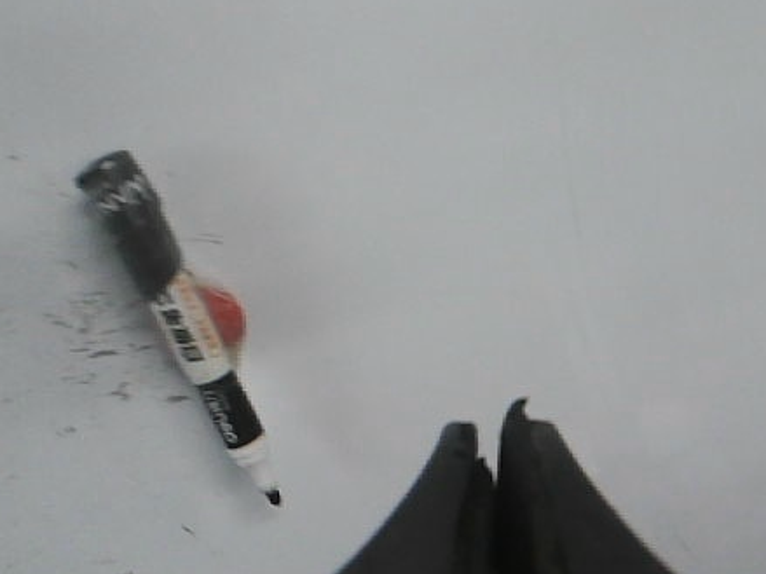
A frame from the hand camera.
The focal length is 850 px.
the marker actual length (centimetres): 12.1
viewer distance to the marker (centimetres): 27.6
